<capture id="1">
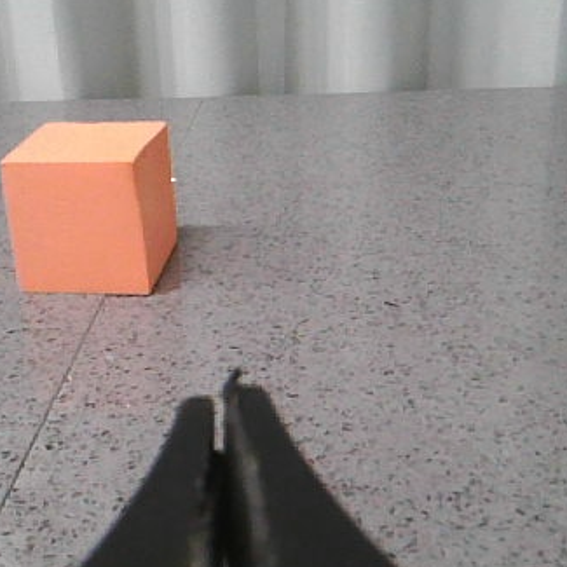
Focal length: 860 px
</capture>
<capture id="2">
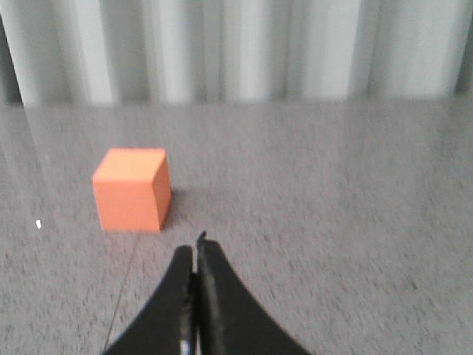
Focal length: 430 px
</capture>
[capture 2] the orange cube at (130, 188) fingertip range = 29.6 cm.
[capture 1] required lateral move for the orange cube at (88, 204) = Left.
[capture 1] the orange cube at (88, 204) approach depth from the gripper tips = 24.6 cm.
